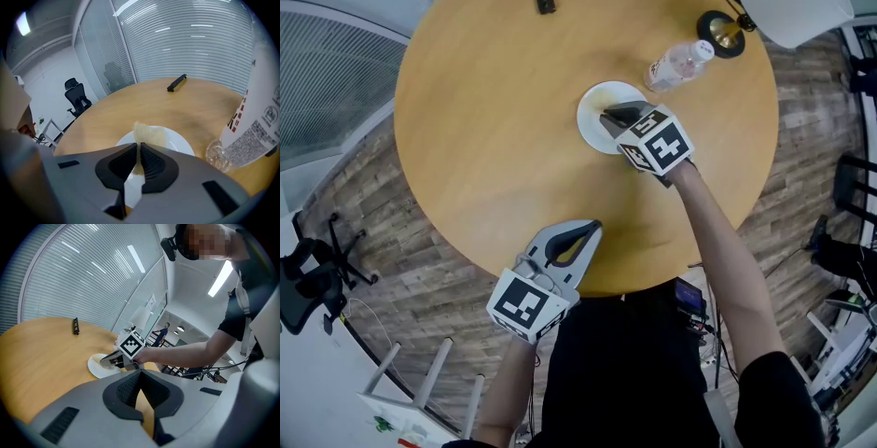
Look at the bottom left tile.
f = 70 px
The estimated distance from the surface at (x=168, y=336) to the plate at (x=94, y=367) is 447.7 cm.
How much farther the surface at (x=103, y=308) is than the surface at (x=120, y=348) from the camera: 49.0 cm.
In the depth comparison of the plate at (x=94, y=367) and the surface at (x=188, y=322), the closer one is the plate at (x=94, y=367).
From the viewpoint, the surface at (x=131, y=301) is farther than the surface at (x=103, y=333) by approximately 38.9 cm.
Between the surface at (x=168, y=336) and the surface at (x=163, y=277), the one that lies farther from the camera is the surface at (x=168, y=336).
